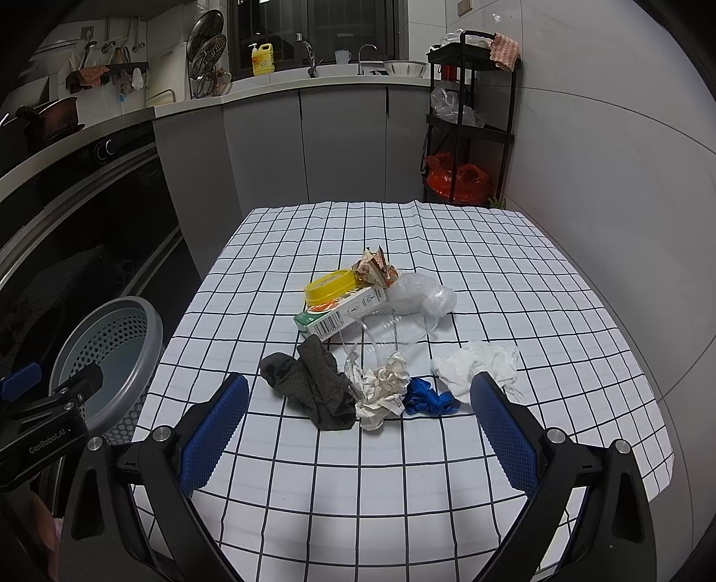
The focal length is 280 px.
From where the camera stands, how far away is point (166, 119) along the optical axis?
1.750 ft

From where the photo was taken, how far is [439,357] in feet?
0.906

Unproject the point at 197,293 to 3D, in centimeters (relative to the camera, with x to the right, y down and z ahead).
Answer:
(-26.2, -1.9, 38.8)

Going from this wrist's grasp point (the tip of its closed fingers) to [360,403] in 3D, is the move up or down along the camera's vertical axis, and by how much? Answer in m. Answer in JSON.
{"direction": "down", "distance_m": 0.045}

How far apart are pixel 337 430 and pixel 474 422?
0.133 metres

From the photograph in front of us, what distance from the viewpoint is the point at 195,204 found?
0.808 m

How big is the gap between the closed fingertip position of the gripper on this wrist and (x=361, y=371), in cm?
10.6

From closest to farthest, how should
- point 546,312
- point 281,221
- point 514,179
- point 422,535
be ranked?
point 422,535, point 546,312, point 281,221, point 514,179

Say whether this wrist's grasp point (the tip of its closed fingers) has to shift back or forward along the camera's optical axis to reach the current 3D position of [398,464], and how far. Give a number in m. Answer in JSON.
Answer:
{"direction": "forward", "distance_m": 0.082}

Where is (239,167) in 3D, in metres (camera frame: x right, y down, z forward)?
(-0.553, -0.635, 1.063)

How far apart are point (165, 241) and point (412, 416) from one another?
81.0 cm

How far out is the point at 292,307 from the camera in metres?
0.362

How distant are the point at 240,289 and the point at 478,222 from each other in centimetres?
49.5

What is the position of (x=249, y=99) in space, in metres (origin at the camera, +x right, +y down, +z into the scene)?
(-0.465, -0.864, 0.842)

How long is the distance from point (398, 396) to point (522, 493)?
156 mm

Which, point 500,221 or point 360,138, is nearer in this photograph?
point 500,221

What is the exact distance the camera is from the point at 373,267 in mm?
291

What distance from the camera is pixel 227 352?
30.6 centimetres

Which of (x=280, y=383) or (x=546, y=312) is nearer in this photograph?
(x=280, y=383)

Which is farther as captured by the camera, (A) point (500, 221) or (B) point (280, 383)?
(A) point (500, 221)

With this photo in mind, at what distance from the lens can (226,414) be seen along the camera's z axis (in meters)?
0.086

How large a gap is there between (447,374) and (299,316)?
0.174 meters

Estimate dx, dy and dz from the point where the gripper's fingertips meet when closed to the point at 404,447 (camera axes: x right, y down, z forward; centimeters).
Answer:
(3.9, 9.2, 9.4)

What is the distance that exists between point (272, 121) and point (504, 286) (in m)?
1.098

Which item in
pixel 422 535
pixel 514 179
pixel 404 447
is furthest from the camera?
pixel 514 179

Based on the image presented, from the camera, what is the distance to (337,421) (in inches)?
9.44

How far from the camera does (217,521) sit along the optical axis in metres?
0.161
